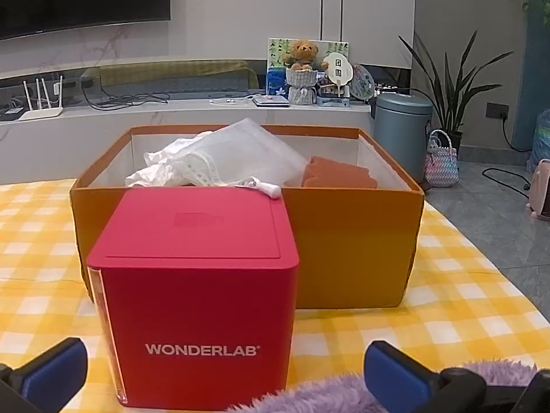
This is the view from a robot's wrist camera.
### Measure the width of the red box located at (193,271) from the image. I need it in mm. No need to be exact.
112 mm

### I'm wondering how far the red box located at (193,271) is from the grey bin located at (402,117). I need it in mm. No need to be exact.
1587 mm

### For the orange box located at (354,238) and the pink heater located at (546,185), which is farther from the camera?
the pink heater

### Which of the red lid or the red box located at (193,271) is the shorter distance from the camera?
the red box

